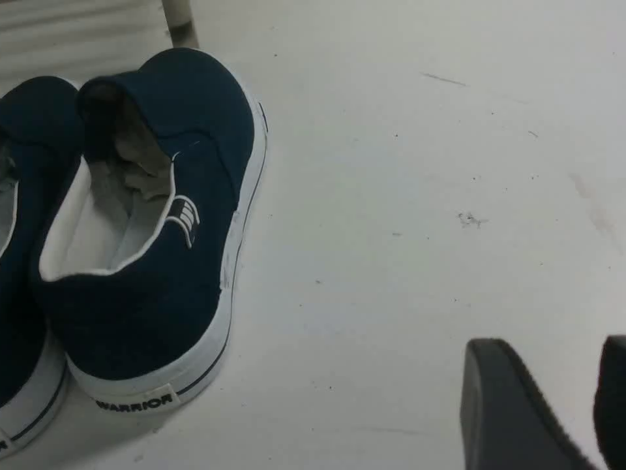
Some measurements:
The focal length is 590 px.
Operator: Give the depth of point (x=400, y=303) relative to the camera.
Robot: 29.1 cm
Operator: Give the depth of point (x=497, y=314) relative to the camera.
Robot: 28.3 cm
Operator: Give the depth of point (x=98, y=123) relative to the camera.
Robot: 29.9 cm
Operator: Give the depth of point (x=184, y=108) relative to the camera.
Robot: 30.2 cm
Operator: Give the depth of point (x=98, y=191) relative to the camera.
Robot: 29.8 cm
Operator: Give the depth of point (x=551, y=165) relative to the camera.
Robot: 36.2 cm
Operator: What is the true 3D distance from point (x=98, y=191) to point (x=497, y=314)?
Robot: 20.6 cm
